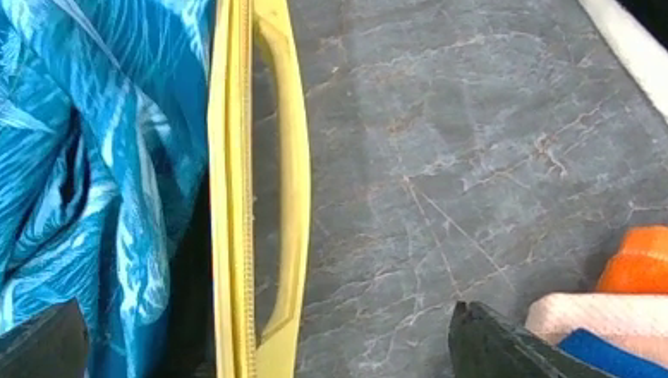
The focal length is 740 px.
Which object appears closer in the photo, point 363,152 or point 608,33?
point 363,152

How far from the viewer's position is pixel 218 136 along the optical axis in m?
0.228

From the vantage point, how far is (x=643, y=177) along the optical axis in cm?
36.9

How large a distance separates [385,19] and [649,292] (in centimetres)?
18.0

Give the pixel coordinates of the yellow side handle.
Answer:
[277,162]

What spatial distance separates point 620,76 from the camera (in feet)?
1.268

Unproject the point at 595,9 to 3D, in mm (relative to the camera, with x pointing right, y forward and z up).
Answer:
(130, 389, 89)

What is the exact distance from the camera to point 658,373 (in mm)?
279

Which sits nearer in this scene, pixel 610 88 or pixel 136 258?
pixel 136 258

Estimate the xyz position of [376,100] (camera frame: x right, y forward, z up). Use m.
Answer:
(0.020, 0.370, 0.043)

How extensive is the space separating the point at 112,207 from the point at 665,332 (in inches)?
8.77

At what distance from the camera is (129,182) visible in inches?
9.40

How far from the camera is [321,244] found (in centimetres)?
34.2

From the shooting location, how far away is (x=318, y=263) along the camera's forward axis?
0.339 m

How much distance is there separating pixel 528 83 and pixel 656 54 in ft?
0.197

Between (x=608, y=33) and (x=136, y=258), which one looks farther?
(x=608, y=33)

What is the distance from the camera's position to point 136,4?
25.0 centimetres

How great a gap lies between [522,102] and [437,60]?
0.153 ft
